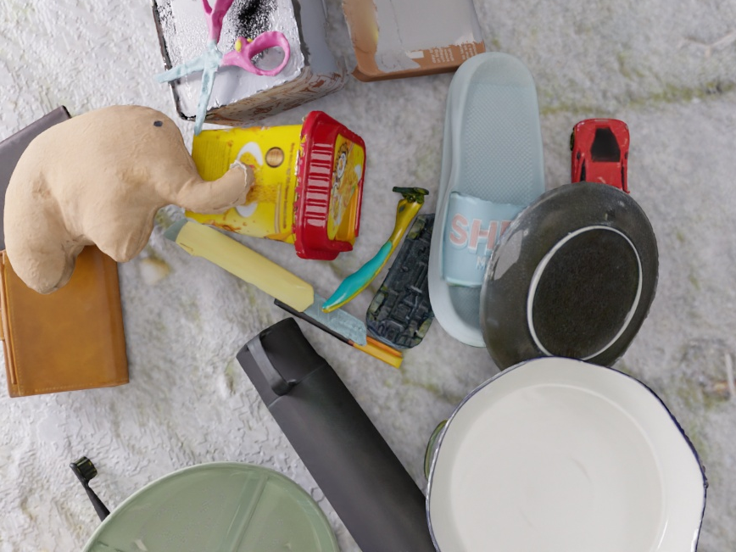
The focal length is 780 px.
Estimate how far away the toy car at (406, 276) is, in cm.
66.8
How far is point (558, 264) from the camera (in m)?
0.61
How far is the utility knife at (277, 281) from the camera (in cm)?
66.8
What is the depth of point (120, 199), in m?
0.57
